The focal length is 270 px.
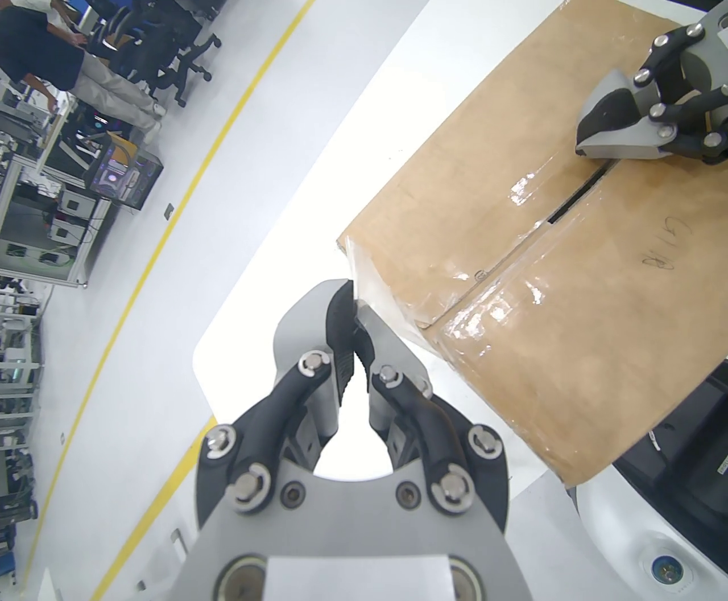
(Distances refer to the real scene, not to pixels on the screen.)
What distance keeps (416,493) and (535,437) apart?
0.16m

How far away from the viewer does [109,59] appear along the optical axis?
1.97m

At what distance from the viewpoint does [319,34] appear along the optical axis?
1572 mm

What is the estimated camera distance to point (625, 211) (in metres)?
0.16

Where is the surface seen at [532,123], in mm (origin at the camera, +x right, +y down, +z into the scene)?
(140, -141, 204)

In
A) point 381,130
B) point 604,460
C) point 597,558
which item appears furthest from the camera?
point 597,558

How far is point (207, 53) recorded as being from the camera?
7.617 ft

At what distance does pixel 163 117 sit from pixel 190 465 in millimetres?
3091

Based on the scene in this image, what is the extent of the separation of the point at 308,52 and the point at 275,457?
7.241ft

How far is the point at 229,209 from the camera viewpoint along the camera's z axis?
1698 mm

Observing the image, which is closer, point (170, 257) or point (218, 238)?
point (218, 238)

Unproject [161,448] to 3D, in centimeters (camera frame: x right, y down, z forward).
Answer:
(-123.3, 93.7, 166.1)

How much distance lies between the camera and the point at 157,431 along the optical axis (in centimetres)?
170.9

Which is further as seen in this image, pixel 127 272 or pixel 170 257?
pixel 127 272

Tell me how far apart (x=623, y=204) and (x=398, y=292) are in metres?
0.16

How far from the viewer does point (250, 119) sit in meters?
1.76

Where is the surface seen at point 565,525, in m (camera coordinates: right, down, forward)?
(0.587, 0.623, 0.692)

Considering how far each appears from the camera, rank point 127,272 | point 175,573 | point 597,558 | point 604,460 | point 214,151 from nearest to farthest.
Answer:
point 604,460, point 597,558, point 175,573, point 214,151, point 127,272

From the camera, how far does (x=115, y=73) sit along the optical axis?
2018 mm

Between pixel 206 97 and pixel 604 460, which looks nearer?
pixel 604 460

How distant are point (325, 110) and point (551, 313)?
65.13 inches

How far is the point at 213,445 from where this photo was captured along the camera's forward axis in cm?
6.9

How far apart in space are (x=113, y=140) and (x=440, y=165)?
9.736 feet
